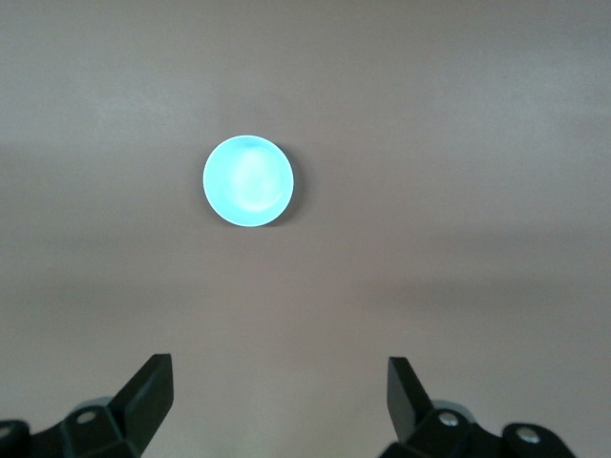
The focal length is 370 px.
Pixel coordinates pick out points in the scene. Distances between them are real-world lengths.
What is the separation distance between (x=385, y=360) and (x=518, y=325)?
20.9 cm

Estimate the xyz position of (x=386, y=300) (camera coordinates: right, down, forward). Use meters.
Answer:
(0.118, 0.105, 0.557)

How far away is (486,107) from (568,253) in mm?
246

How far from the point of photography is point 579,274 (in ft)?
1.768

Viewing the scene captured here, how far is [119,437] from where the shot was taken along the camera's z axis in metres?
0.104

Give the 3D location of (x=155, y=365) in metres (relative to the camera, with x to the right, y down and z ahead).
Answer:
(-0.056, 0.050, 0.135)

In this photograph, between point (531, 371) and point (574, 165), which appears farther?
point (531, 371)

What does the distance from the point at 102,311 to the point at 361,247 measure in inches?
16.43

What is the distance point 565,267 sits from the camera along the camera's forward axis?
0.537 metres

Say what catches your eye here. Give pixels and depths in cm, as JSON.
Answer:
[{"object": "light blue bowl", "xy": [248, 180], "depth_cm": 52.5}]

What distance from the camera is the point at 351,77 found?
49.5cm

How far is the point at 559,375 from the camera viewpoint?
57.3 cm

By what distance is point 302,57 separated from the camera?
49.2 cm

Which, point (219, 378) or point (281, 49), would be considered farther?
point (219, 378)

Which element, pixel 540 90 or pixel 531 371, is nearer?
pixel 540 90

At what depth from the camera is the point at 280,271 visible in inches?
21.83

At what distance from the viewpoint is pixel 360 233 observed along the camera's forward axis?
0.538 m

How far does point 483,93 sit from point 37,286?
0.719 meters
